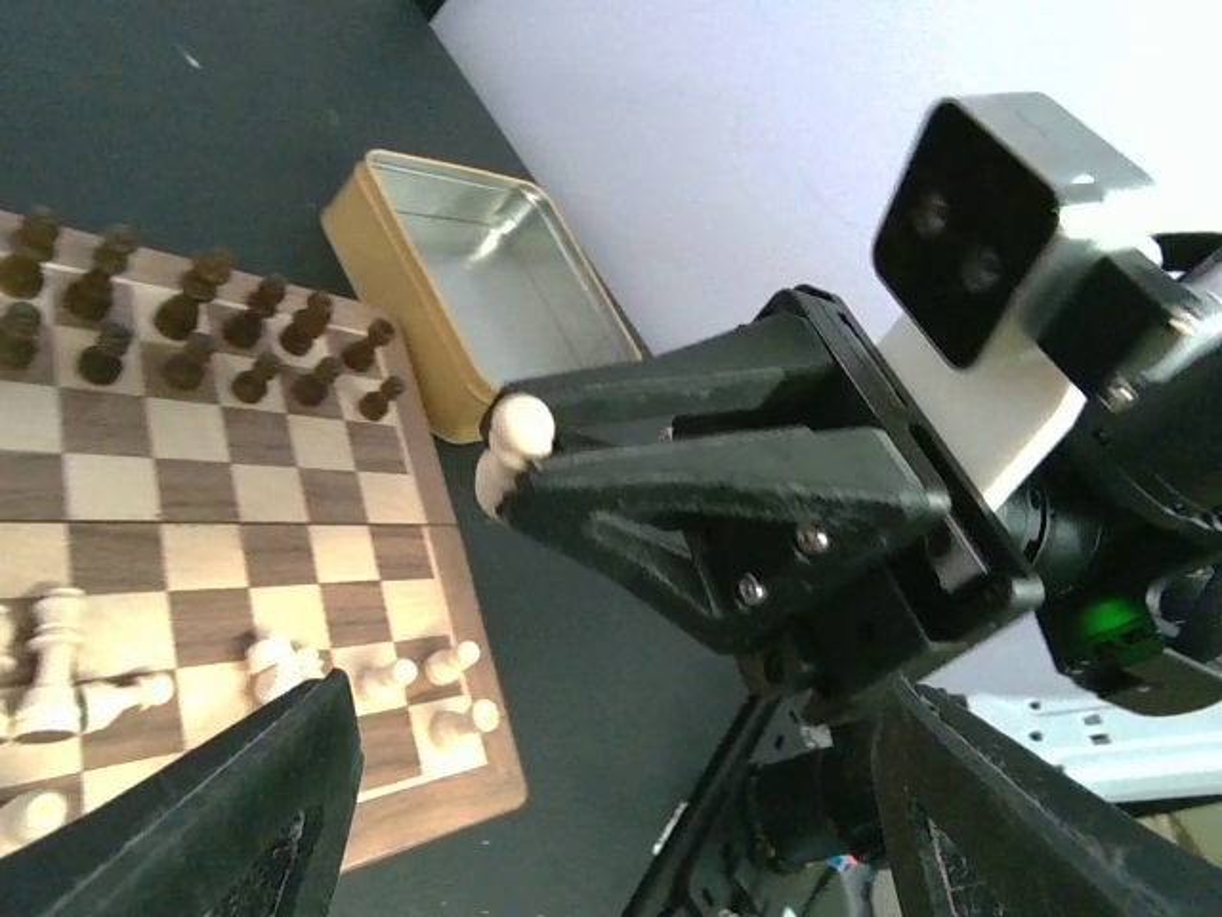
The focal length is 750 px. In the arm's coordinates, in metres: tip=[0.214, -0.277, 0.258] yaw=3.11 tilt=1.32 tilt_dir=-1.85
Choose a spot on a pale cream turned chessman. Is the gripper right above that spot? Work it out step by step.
Pale cream turned chessman: at (48, 715)
Where the gripper would land: below the image
Error right in the image ≈ -0.041 m
Error up in the image ≈ 0.057 m
Image right, in the arm's axes = (cos(yaw), sin(yaw)) = (cos(3.11), sin(3.11)) = (-1.000, 0.032)
Image up, in the arm's axes = (-sin(yaw), cos(yaw)) = (-0.032, -1.000)
Move = error right × image right + error up × image up = -0.041 × (-1.000, 0.032) + 0.057 × (-0.032, -1.000) = (0.039, -0.058) m
Target = tip + move = (0.214, -0.277) + (0.039, -0.058) = (0.253, -0.335) m
Distance to move = √(0.039² + (-0.058)²) = 0.070 m
Lined up (within 0.02 m)? 0.070 ≥ 0.02, so no
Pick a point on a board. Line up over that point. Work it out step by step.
Board: at (210, 516)
Where the gripper would land: below the image
Error right in the image ≈ -0.023 m
Error up in the image ≈ 0.153 m
Image right, in the arm's axes = (cos(yaw), sin(yaw)) = (cos(3.11), sin(3.11)) = (-1.000, 0.032)
Image up, in the arm's axes = (-sin(yaw), cos(yaw)) = (-0.032, -1.000)
Move = error right × image right + error up × image up = -0.023 × (-1.000, 0.032) + 0.153 × (-0.032, -1.000) = (0.018, -0.154) m
Target = tip + move = (0.214, -0.277) + (0.018, -0.154) = (0.232, -0.431) m
Distance to move = √(0.018² + (-0.154)²) = 0.155 m
Lined up before the move (within 0.02 m)? 0.155 ≥ 0.02, so no
